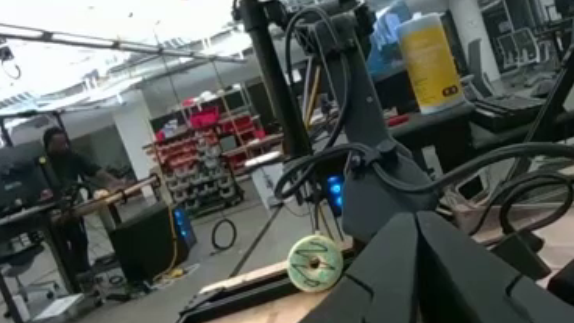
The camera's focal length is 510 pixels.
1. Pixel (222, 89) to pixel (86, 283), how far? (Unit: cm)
approx. 228.5 cm
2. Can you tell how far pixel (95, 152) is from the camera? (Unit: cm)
approx. 565.9 cm
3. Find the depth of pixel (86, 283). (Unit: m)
approx. 4.979 m
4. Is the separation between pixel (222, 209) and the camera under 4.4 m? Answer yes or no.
no
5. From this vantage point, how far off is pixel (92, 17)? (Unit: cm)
approx. 529.2 cm
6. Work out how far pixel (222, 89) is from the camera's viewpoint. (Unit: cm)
approx. 563.6 cm
